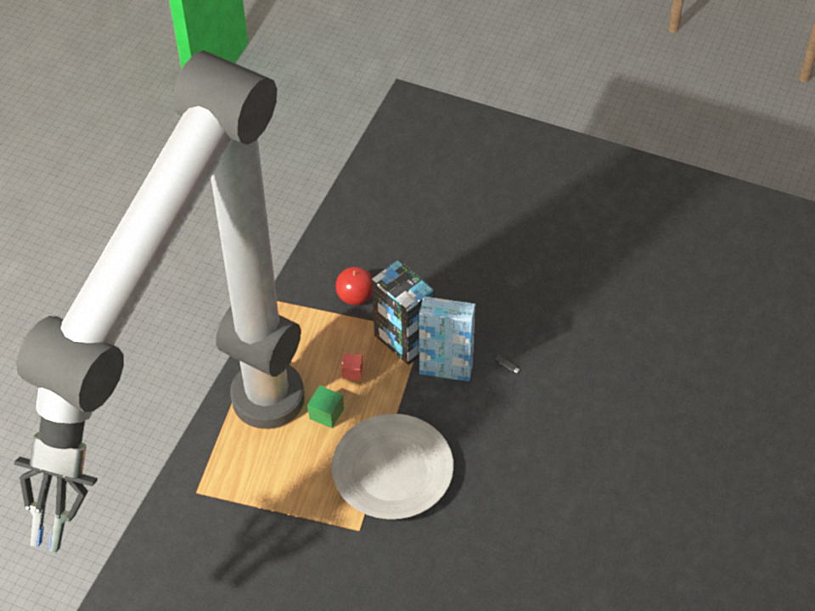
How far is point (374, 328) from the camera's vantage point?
104.91 inches

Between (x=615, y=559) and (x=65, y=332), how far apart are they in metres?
0.969

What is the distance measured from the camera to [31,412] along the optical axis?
3.404 metres

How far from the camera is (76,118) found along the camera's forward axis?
395.2cm

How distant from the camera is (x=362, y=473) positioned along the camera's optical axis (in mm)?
2512

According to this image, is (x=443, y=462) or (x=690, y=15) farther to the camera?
(x=690, y=15)

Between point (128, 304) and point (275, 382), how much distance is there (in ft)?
1.818

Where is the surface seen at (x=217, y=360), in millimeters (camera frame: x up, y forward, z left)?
(-126, 3485, 438)

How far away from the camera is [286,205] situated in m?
3.764

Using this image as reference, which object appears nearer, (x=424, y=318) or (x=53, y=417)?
(x=53, y=417)

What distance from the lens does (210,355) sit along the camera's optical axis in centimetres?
349.4

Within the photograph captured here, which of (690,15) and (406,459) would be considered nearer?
(406,459)

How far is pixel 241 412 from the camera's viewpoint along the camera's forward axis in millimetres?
2553

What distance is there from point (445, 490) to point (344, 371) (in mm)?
291

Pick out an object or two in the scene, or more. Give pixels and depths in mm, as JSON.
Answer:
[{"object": "plug", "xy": [506, 364], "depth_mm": 2639}, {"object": "cube", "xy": [325, 406], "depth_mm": 2543}]

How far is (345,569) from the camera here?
241.2cm

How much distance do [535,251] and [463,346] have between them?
1.102 ft

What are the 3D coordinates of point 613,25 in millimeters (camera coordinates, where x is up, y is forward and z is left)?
(767, 4140, -564)
